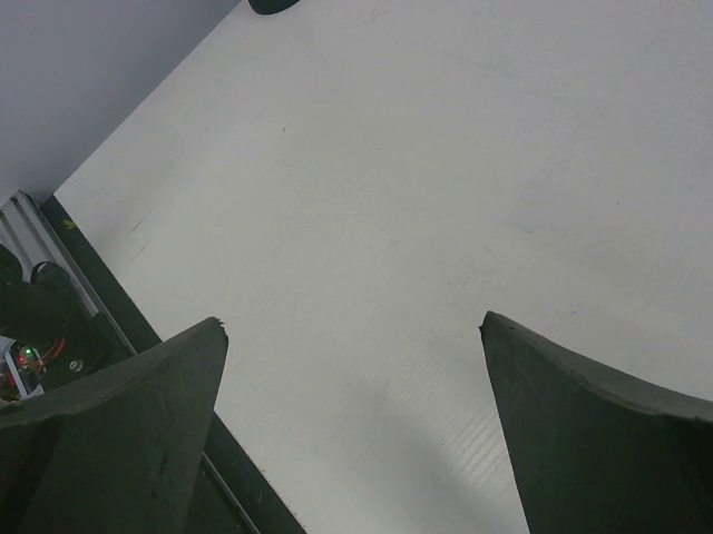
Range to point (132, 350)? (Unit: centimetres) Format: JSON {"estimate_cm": 46.8}
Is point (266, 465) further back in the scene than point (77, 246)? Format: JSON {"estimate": false}
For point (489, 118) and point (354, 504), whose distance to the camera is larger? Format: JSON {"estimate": "point (489, 118)"}
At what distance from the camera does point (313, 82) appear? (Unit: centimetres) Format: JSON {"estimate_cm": 55.1}
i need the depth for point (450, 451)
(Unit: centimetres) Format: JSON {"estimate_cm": 31.6}
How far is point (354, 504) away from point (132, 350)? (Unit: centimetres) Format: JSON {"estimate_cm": 29.6}
